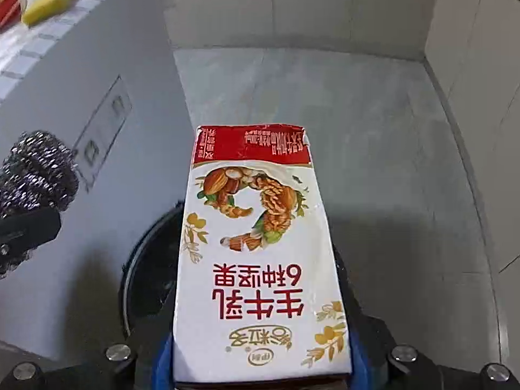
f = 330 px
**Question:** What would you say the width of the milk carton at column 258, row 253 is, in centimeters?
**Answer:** 5

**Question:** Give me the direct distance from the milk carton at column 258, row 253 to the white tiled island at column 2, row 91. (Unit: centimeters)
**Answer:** 32

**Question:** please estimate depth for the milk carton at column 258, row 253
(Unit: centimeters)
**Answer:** 10

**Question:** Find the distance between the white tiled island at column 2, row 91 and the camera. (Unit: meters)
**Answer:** 0.24

